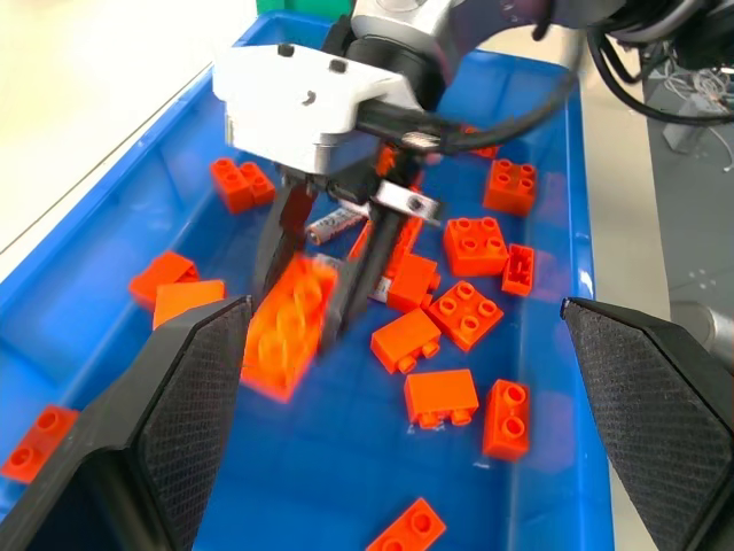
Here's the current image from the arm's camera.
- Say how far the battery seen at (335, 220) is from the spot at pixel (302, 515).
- 16 centimeters
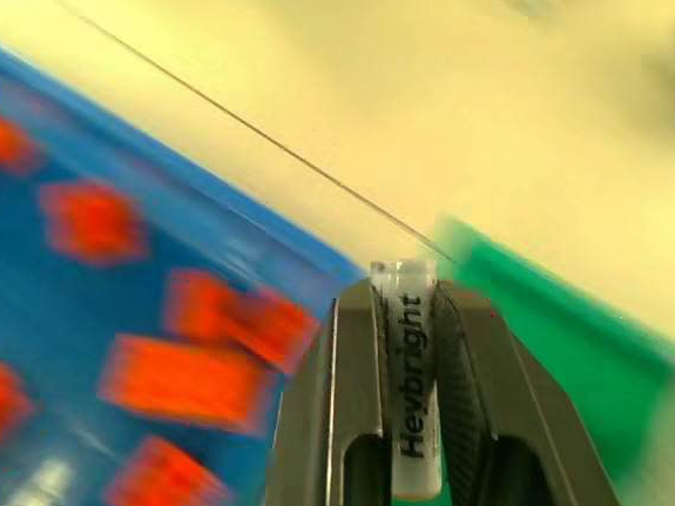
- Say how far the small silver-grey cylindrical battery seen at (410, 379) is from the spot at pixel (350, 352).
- 2 centimeters
